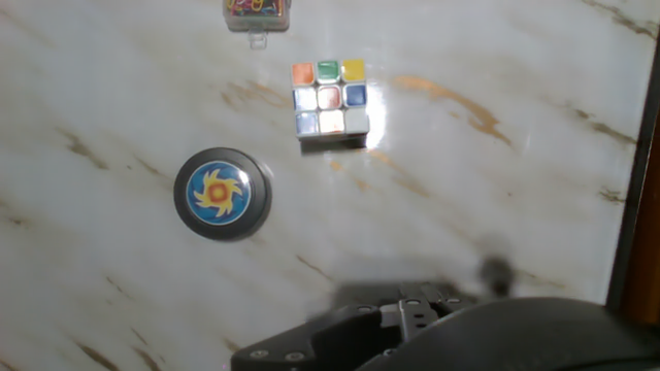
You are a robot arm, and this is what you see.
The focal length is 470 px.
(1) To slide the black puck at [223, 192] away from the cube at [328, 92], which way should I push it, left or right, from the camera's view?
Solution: Left.
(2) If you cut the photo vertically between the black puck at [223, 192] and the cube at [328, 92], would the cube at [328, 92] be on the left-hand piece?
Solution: No.
